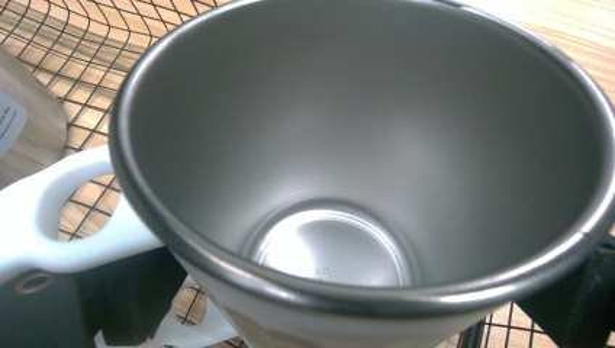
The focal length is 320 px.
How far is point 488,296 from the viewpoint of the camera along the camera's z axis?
3.9 centimetres

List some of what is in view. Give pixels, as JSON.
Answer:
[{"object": "white handle", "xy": [50, 210]}]

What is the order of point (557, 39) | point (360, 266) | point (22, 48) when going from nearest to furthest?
point (360, 266) < point (22, 48) < point (557, 39)

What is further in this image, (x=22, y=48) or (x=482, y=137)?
(x=22, y=48)

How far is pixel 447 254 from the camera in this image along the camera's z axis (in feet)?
0.31

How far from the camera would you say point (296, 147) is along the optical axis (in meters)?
0.11

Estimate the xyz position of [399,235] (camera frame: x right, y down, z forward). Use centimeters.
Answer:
(3.3, 2.2, 11.2)

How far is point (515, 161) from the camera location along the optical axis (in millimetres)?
77

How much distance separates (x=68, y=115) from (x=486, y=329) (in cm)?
23.7

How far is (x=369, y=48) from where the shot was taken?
3.64 inches

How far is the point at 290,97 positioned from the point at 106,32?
15.9 cm

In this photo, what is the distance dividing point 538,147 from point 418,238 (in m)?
0.05

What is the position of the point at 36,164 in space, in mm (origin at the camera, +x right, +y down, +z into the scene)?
(-126, -4, 147)

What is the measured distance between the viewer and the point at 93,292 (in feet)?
0.19

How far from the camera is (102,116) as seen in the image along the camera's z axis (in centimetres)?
16.9

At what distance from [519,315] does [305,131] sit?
13.9 centimetres

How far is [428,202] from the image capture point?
0.10m

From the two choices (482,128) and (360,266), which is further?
(360,266)
